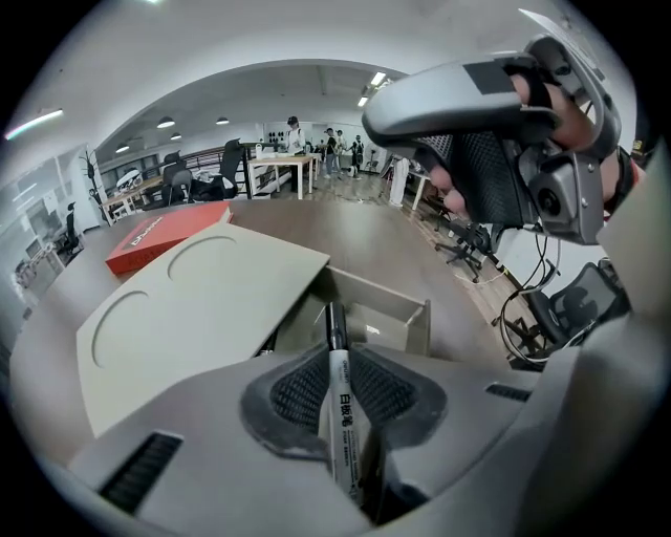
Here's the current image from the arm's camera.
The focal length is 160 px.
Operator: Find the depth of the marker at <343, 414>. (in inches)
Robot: 3.1 in
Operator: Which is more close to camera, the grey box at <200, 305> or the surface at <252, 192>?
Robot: The grey box at <200, 305>
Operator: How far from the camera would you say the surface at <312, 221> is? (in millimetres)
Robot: 325 mm
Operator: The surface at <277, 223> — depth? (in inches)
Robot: 12.0 in
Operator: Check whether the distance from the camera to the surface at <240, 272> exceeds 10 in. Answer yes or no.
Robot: No
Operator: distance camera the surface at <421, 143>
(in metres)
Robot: 0.071 m
